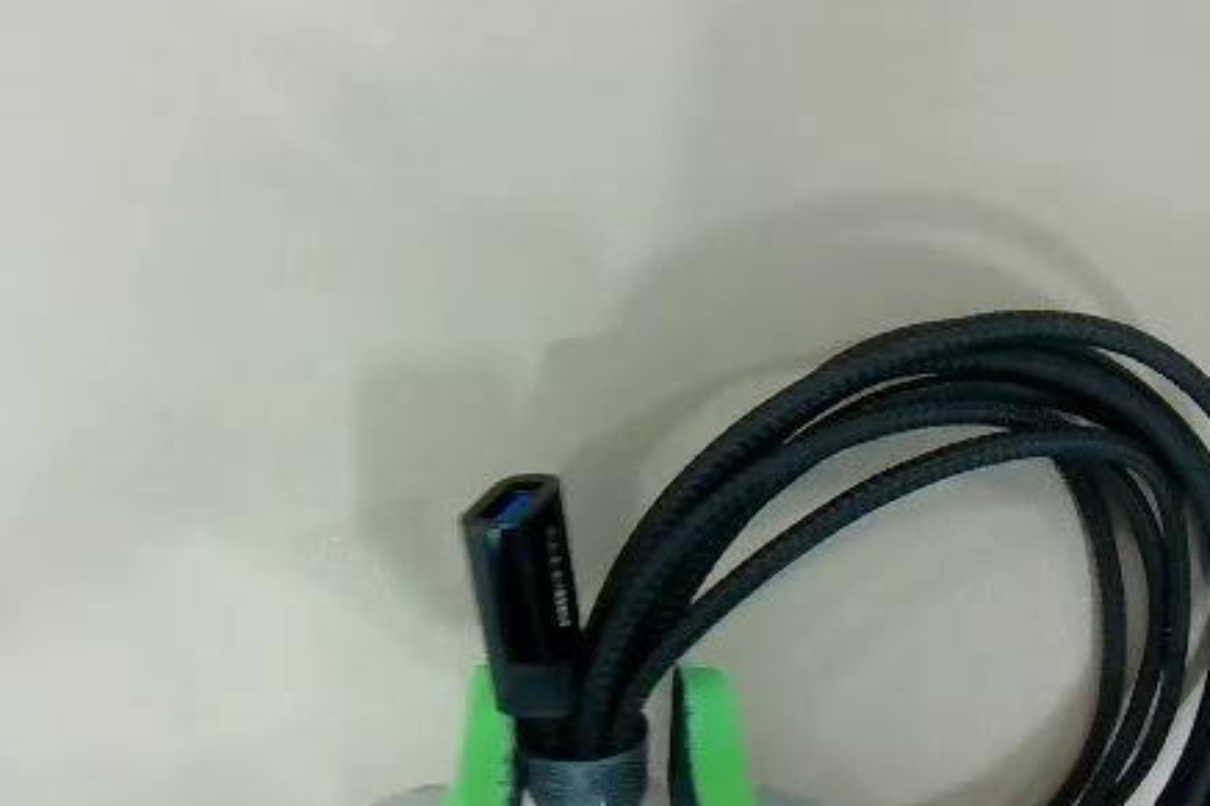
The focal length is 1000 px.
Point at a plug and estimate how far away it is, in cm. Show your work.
Pixel: (519, 563)
Opposite edges: (481, 620), (577, 607)
Size in the image = √((577 − 481)² + (620 − 607)²) = 97 px
True size ≈ 1.2 cm
Depth = focal length × true size / size in the image = 1000 × 1.2 / 97 = 12.4 cm
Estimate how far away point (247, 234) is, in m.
0.145
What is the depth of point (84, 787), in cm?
18.5
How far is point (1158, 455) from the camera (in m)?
0.138
